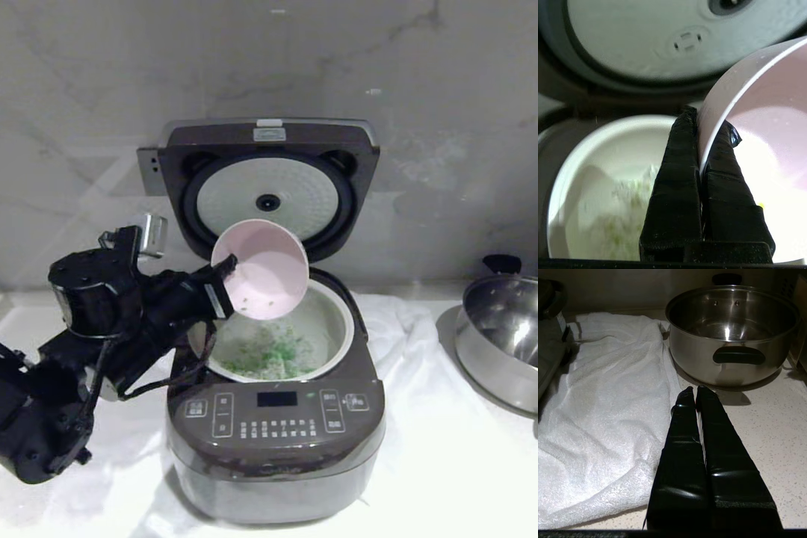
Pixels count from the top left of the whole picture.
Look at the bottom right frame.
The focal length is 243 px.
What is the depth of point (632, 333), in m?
0.595
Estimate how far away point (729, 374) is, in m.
0.421
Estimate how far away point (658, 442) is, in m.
0.367
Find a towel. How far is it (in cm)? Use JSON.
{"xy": [603, 392], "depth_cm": 46.0}
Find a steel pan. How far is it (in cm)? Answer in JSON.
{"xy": [732, 330], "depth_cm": 55.7}
